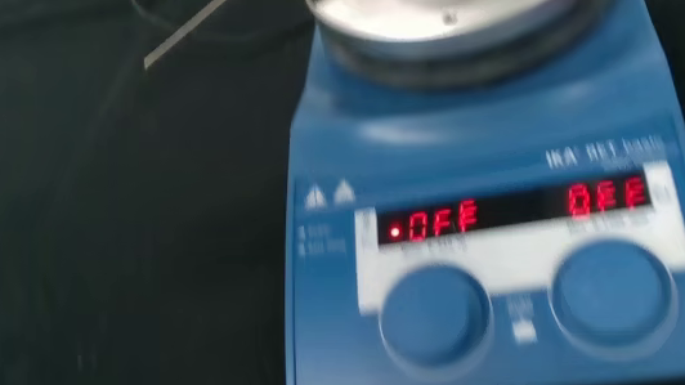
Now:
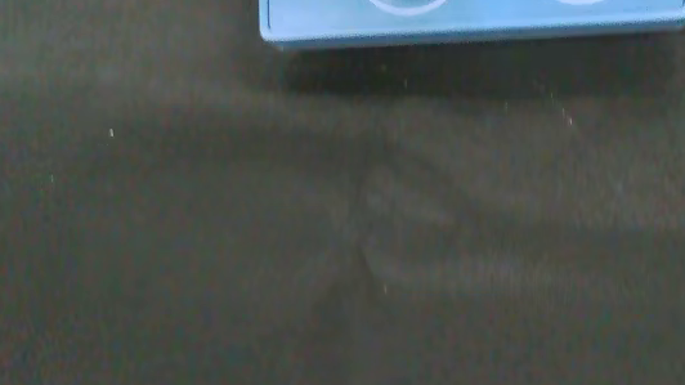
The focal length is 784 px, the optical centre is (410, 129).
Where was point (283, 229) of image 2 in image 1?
out of view
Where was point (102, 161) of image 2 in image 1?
out of view
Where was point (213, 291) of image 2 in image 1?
out of view
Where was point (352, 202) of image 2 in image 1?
out of view
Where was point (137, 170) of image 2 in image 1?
out of view
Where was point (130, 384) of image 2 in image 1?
out of view
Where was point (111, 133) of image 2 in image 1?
out of view
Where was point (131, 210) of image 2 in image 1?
out of view
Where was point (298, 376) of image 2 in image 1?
out of view
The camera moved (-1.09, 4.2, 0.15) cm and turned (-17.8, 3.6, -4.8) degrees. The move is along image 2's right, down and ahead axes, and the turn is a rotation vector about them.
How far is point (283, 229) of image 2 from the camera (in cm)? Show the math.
Match in image 1: out of view, so can't triangulate
Depth ≈ 28.6 cm
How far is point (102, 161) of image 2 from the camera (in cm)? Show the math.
Match in image 1: out of view, so can't triangulate
Depth ≈ 31.2 cm
